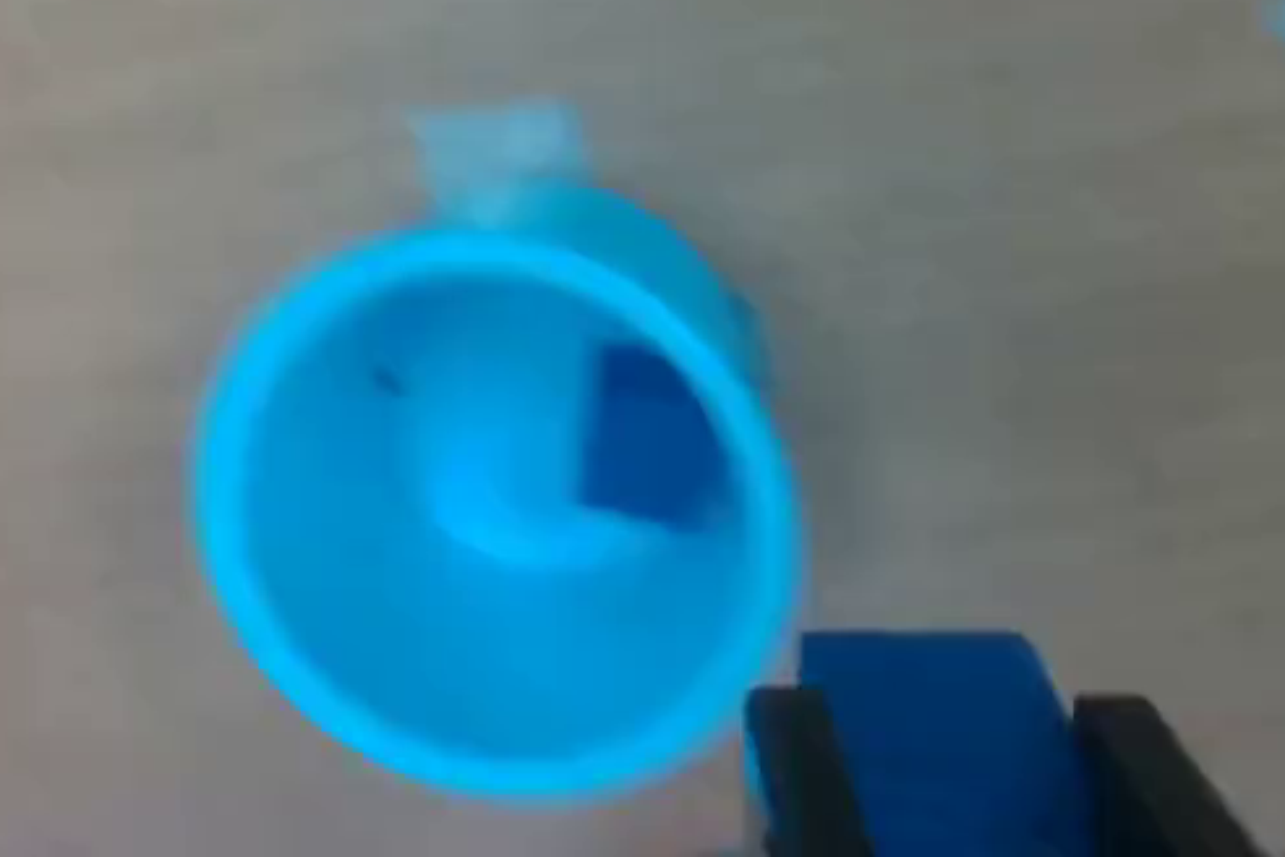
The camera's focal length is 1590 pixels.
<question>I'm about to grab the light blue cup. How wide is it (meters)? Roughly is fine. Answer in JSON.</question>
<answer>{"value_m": 0.10}</answer>
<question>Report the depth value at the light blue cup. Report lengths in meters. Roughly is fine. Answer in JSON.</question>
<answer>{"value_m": 0.31}</answer>
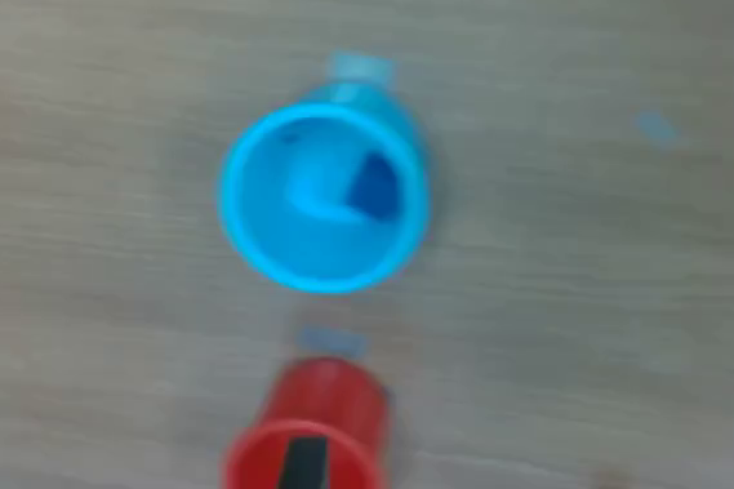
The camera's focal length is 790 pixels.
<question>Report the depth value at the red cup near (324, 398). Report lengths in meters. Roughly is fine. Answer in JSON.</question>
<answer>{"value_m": 0.46}</answer>
